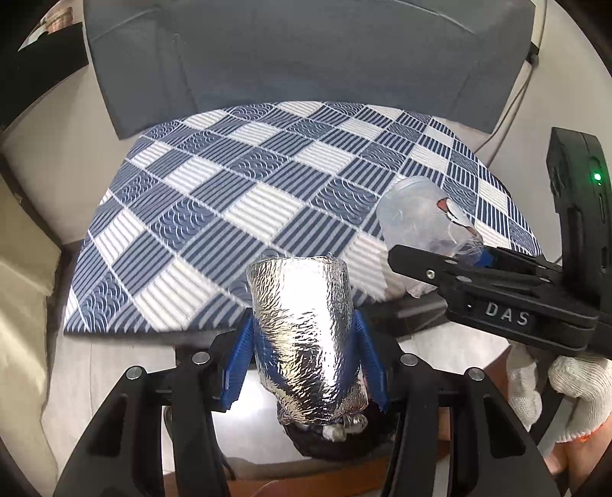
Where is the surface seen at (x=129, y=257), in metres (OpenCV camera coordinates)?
(-0.222, 0.003, 0.234)

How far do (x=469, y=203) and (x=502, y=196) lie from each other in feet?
0.434

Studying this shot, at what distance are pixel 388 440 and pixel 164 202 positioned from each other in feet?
1.853

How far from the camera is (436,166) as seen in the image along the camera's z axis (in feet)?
1.225

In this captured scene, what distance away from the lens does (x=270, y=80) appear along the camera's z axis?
408 mm

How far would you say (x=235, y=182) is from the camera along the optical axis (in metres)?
0.311

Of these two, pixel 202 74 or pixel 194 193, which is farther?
pixel 202 74

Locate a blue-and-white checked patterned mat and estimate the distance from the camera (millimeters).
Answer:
(267, 191), 300 millimeters

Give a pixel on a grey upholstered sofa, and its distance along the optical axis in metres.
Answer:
(306,57), 0.370 metres

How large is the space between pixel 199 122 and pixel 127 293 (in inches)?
15.40

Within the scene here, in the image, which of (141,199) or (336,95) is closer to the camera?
(141,199)

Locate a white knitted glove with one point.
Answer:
(579, 379)

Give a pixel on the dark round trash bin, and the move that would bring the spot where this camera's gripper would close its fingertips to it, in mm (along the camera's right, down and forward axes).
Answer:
[329,447], offset (49, 383, 258)

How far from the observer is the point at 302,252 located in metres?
0.252

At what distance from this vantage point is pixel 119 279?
217 mm

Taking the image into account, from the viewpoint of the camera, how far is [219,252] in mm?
247

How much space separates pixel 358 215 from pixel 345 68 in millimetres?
384

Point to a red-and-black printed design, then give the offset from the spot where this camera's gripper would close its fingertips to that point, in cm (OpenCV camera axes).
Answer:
(456, 213), offset (10.0, -6.3, 0.2)

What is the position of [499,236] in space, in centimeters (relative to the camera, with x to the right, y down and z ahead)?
(31.4, -3.2, 29.0)

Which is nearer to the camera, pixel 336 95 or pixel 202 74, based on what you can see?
pixel 202 74

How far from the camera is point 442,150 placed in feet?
1.357

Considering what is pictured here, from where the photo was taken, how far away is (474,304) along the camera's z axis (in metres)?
0.081
